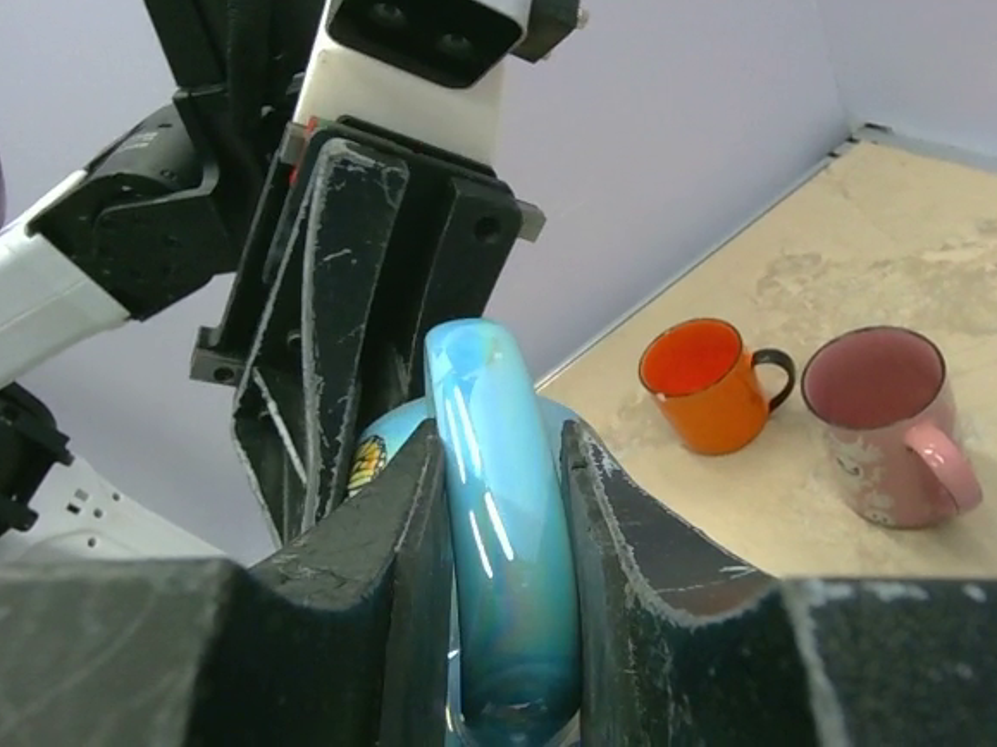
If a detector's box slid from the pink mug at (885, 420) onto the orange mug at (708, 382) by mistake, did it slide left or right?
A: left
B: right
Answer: A: left
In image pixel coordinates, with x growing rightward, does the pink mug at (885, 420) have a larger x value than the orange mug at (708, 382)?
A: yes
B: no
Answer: A: yes
